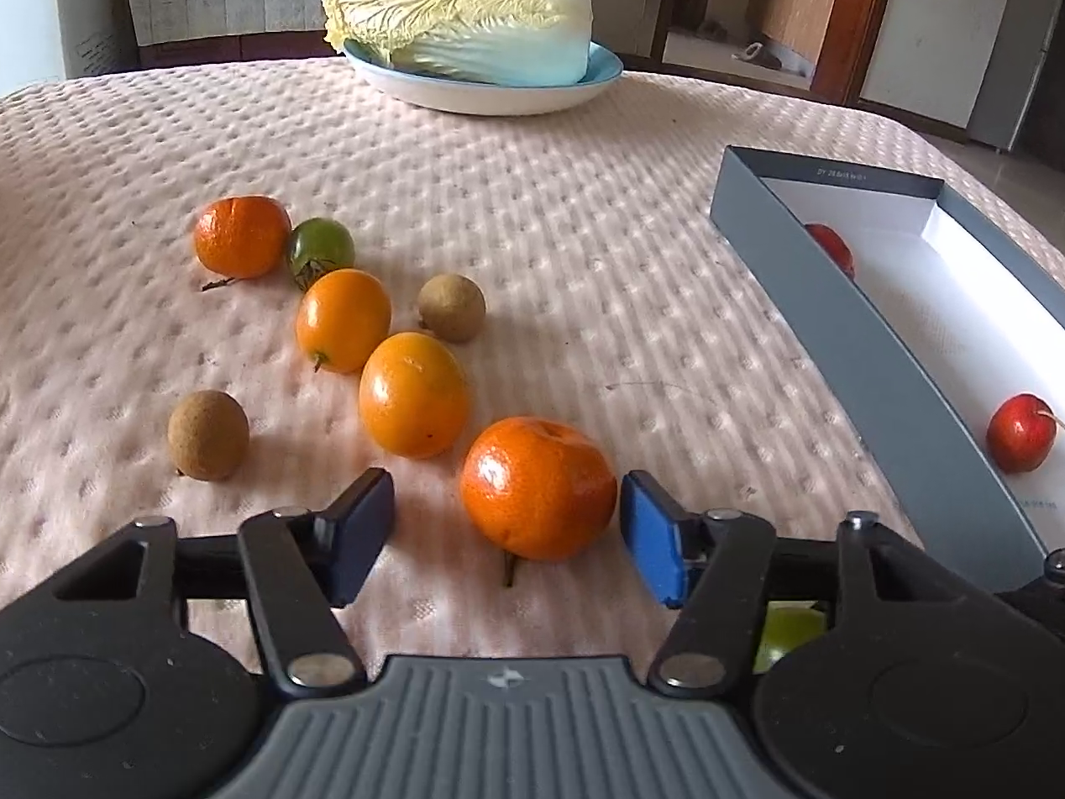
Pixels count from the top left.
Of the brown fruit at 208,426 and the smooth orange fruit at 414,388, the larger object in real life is the smooth orange fruit.
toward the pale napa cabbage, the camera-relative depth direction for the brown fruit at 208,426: farther
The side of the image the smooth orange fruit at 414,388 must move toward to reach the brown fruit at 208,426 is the left.
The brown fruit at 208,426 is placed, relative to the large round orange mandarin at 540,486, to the left in this shot.
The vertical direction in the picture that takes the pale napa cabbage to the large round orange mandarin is down.
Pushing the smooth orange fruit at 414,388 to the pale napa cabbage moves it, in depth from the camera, farther
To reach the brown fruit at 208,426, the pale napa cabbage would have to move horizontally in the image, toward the left.
